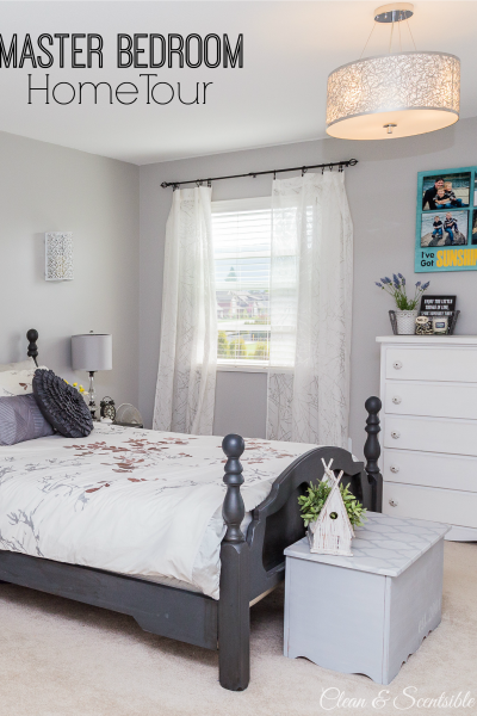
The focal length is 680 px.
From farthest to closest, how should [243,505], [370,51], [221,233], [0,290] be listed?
[221,233]
[0,290]
[370,51]
[243,505]

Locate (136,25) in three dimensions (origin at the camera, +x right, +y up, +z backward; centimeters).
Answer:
(-44, 143, -292)

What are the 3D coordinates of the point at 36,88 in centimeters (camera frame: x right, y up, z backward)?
(-109, 145, -365)

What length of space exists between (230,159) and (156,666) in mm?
3759

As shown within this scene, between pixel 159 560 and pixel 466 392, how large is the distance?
7.22 feet

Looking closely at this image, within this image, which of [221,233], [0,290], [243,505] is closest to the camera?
[243,505]

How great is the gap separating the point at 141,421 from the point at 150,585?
278 centimetres

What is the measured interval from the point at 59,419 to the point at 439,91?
2415 mm

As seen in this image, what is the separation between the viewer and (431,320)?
13.8 ft

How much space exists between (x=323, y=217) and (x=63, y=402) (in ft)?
7.22

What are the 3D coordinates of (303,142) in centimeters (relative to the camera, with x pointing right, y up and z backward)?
(46, 152, -480)

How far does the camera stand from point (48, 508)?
8.56 ft

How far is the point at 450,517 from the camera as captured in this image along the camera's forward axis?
3.85 metres

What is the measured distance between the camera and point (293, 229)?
15.9 ft

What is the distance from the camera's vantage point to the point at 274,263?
4.91 metres

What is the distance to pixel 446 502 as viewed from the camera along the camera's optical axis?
12.7 ft

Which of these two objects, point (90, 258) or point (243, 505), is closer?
point (243, 505)

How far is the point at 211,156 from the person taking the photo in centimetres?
520

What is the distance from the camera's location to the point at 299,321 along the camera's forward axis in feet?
15.7

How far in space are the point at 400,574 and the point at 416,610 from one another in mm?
295

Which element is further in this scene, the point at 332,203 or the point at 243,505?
the point at 332,203

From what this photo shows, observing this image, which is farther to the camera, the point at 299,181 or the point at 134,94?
the point at 299,181

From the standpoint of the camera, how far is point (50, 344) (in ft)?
15.8
